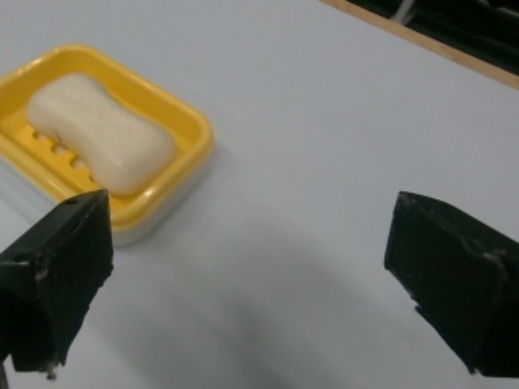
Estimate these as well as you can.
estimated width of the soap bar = 37 millimeters
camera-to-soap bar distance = 188 millimeters
